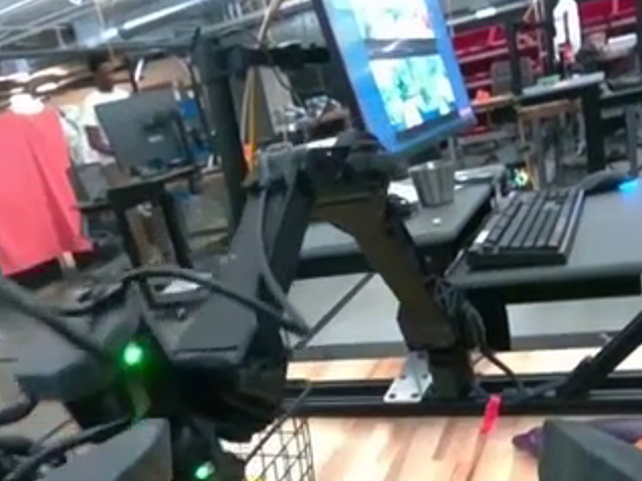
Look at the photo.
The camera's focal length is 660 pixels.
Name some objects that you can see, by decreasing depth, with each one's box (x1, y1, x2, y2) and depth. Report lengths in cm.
computer monitor: [95, 89, 194, 174]; 443.6 cm
black computer mouse: [577, 170, 630, 194]; 142.4 cm
black keyboard: [466, 188, 583, 269]; 116.2 cm

